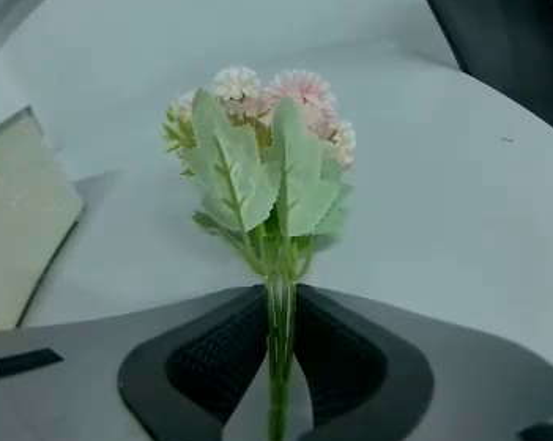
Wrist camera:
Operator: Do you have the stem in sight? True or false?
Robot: True
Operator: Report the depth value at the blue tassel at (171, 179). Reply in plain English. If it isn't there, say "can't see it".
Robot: can't see it
